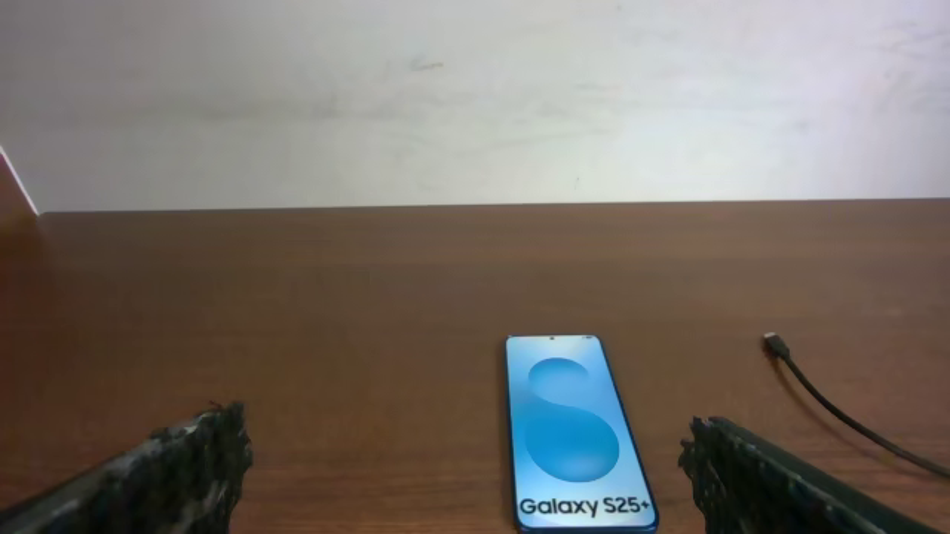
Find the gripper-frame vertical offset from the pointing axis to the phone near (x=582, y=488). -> Move the gripper 156 mm down.
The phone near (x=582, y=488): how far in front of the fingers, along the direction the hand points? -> Approx. 116 mm.
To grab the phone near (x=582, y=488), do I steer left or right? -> Going by the photo, right.
